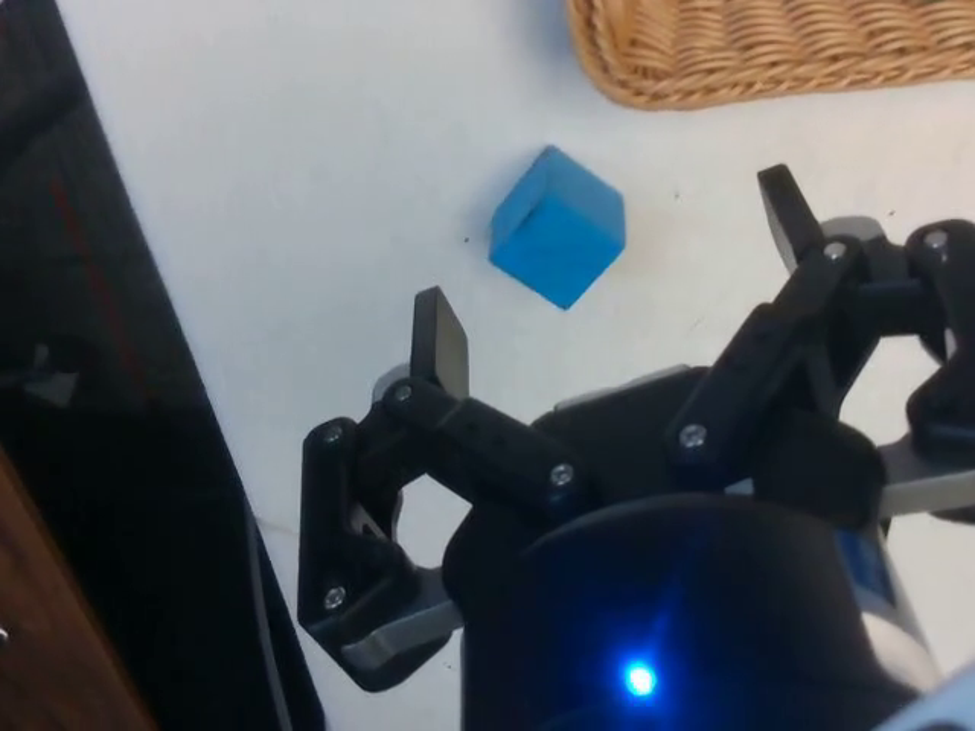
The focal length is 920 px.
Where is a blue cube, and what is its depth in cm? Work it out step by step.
Position in the image: (559, 224)
Edge pixels: (522, 281), (598, 177)
Size in pixels = sqrt((598 - 522)^2 + (281 - 177)^2) = 129 px
Actual size: about 6.6 cm
Depth = focal length * actual size / size in pixels = 920 * 6.6 / 129 = 47.1 cm
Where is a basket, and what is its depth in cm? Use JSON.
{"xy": [655, 54], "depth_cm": 38.2}
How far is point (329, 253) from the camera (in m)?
0.520
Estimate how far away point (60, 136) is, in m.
1.415
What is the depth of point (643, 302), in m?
0.520
